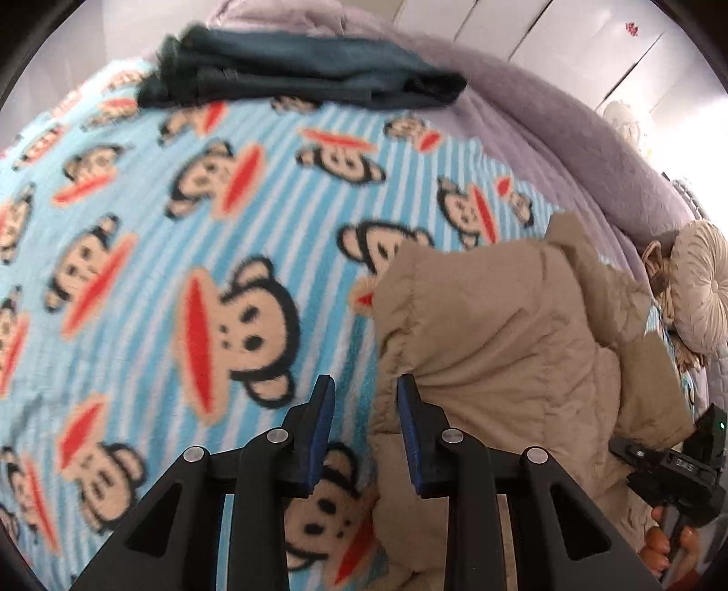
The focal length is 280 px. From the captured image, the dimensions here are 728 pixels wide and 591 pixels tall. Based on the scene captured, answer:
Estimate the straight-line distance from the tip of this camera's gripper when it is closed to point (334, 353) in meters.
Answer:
0.026

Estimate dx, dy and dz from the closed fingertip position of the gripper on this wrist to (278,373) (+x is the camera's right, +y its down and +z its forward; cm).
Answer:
(-4.4, -0.2, 0.4)

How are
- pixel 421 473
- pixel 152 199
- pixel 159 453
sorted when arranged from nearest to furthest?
pixel 421 473, pixel 159 453, pixel 152 199

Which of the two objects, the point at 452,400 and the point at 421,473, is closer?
the point at 421,473

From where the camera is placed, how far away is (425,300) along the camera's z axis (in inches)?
5.15

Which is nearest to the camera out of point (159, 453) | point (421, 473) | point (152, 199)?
point (421, 473)

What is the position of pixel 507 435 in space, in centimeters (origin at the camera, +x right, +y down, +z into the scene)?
(7.4, 6.6, 12.3)

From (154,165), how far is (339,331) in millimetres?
206

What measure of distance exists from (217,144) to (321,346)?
19.2 centimetres

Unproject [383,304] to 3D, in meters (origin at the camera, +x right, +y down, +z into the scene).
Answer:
(0.008, -0.002, 0.136)

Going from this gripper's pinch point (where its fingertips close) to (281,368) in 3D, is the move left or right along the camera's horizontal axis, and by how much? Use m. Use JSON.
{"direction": "left", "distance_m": 0.042}

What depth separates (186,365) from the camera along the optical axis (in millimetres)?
122

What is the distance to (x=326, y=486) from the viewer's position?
0.115 metres

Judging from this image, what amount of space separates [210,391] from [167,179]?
16.2 cm

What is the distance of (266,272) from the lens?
154 millimetres

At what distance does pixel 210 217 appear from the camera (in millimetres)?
156

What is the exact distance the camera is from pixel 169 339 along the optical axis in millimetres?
124

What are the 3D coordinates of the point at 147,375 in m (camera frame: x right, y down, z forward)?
(-0.116, 0.035, 0.114)

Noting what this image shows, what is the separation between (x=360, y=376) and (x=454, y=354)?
0.166ft

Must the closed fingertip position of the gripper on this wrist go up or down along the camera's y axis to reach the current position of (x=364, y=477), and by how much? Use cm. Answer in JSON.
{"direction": "down", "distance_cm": 5.0}

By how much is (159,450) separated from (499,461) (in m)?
0.152

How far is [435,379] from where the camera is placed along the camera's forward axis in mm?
126

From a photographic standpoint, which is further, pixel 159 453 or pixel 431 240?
pixel 431 240

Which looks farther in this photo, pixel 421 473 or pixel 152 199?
pixel 152 199

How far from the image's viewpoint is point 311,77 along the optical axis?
26.7 centimetres

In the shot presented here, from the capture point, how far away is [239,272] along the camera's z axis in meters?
0.149
